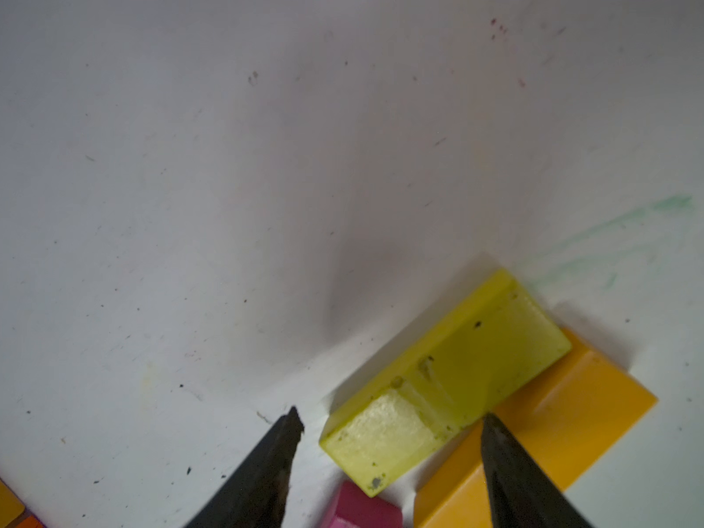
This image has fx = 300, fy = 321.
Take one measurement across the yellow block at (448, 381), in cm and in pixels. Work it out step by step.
Physical size ≈ 8.8 cm
Opposite edges: (344, 470), (537, 306)
Apparent size = sqrt((537 - 344)^2 + (470 - 306)^2) = 253 px
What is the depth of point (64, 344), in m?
0.128
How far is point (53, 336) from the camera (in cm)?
12.8
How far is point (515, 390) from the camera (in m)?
0.097
